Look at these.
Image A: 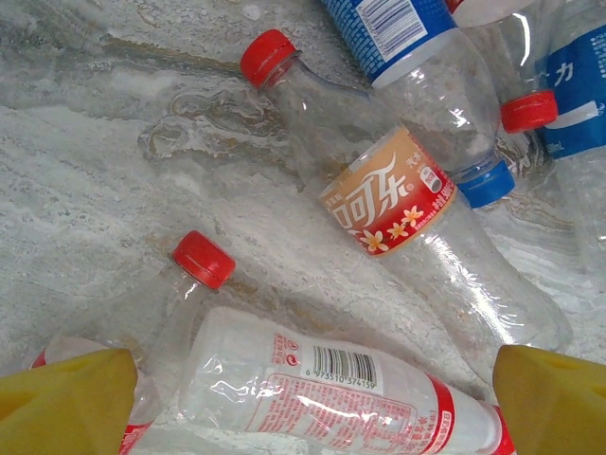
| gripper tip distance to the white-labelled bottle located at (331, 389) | 0.094 m |
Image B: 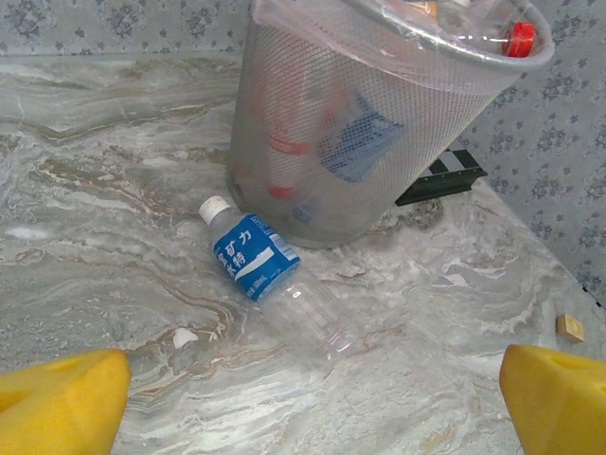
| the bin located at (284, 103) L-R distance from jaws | Left by 0.023 m |
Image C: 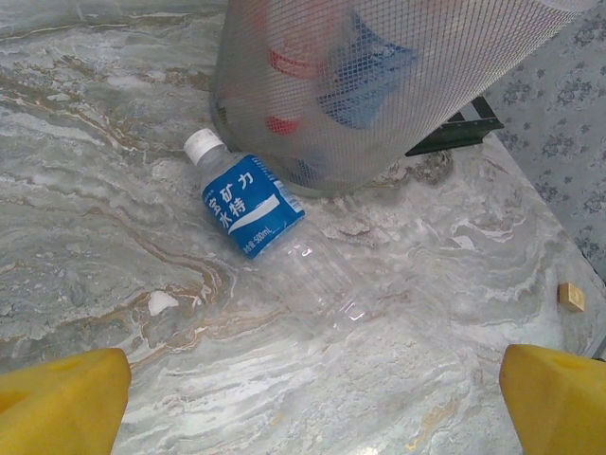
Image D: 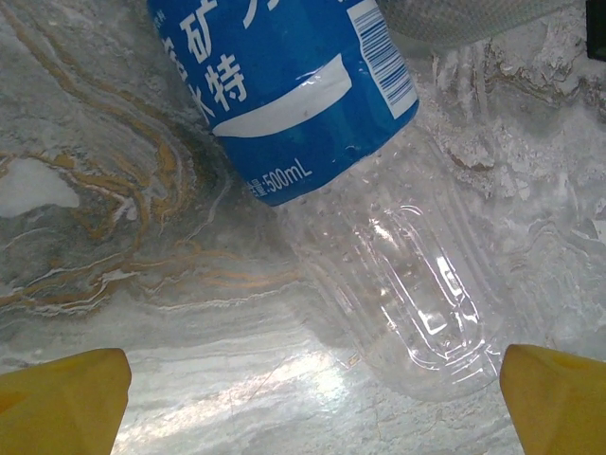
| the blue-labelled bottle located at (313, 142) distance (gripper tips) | 0.058 m |
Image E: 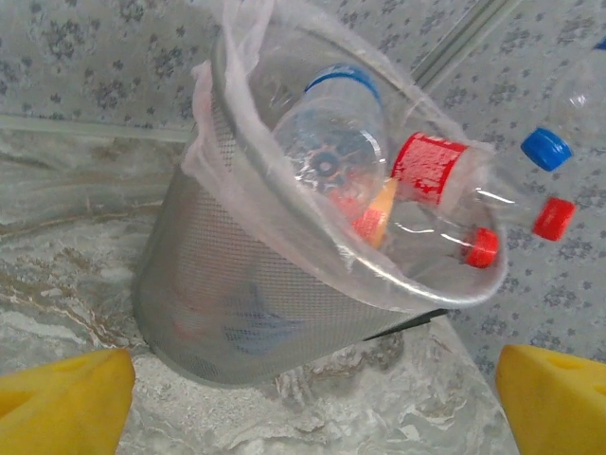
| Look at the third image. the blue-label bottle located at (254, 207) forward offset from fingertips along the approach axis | 0.200 m |
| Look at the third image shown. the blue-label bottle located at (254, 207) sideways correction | Left by 0.045 m |
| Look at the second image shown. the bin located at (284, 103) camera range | 0.304 m |
